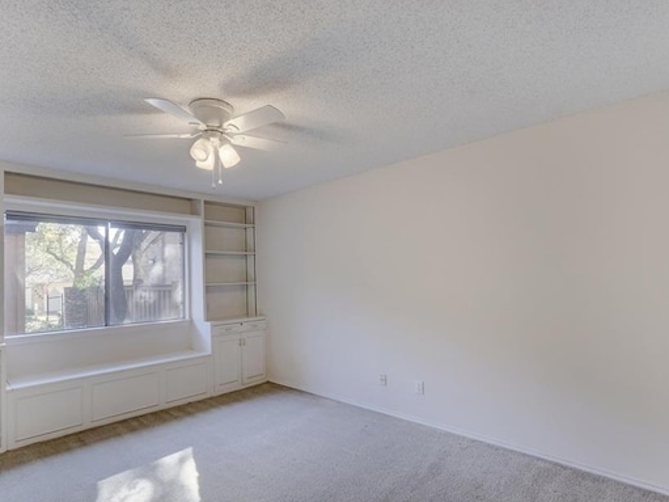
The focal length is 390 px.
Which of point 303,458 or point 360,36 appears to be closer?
point 360,36

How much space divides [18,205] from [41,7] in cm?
289

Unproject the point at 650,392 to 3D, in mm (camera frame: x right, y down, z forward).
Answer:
(1956, 884, 2627)

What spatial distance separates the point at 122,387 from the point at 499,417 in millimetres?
3475

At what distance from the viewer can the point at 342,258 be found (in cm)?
438

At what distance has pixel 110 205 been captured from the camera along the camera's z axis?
4144 mm

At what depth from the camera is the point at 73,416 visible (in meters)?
3.41

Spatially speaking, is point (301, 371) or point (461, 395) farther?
point (301, 371)

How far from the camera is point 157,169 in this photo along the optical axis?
3683 millimetres

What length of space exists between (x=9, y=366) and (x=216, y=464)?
2326mm

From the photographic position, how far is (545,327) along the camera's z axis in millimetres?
3035

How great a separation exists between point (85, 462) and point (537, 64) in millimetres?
4025

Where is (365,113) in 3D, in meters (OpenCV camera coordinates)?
(0.20, -0.93, 2.68)

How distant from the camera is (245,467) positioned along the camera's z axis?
2.82 m

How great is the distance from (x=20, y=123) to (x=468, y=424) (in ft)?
13.5

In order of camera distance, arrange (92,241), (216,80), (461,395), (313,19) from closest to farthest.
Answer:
(313,19)
(216,80)
(461,395)
(92,241)

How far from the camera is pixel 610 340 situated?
2.77 metres

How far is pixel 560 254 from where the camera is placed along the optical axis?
9.76ft

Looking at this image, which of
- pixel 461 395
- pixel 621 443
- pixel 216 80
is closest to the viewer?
pixel 216 80

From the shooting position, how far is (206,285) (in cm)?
489

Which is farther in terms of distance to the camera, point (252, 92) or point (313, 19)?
point (252, 92)

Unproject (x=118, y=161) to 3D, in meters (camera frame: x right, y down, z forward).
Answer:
(-1.96, -0.80, 3.39)

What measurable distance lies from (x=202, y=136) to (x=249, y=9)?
1.04 metres
